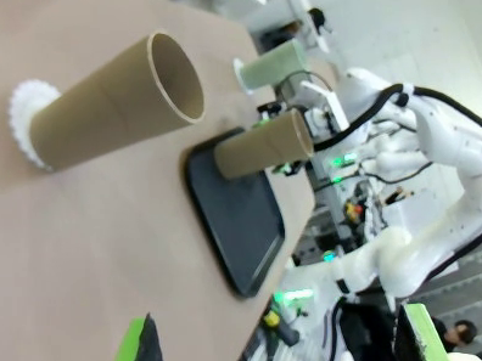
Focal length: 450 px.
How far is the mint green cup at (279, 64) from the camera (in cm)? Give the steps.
Actual size ~ 16.7 cm
Edge pixels: (243, 82), (304, 52)
Apparent size = sqrt((304 - 243)**2 + (82 - 52)**2) = 68 px
Distance = focal length * actual size / apparent size = 450 * 16.7 / 68 = 110.5 cm
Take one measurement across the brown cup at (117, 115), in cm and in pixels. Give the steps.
Actual size ~ 7.0 cm
Edge pixels: (95, 70), (131, 142)
Apparent size = sqrt((131 - 95)**2 + (142 - 70)**2) = 80 px
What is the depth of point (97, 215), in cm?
45.6
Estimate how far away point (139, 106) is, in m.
0.344
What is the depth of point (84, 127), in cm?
36.9
